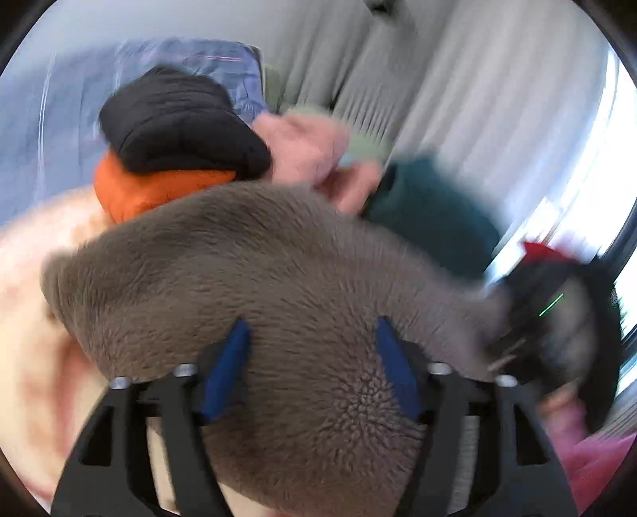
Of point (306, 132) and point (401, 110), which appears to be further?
point (401, 110)

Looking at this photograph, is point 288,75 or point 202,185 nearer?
point 202,185

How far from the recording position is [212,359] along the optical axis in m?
0.081

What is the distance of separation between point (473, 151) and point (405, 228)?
714mm

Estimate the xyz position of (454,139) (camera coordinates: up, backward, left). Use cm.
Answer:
(48.4, -79.3, -57.0)

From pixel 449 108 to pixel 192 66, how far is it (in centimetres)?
104.1

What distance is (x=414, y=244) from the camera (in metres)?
0.396

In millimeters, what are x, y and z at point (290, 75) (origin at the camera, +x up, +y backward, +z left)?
(961, -1019, 131)

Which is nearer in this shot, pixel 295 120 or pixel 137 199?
pixel 137 199

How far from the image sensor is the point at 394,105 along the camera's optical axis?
2.830 feet

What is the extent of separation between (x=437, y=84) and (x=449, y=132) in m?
0.216

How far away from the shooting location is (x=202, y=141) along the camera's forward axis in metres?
0.279

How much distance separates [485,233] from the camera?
32.5 cm

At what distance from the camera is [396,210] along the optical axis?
1.295 feet

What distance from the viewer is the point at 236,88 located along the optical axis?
0.796 m

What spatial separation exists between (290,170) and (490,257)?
358 millimetres

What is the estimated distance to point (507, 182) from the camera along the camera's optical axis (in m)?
0.711
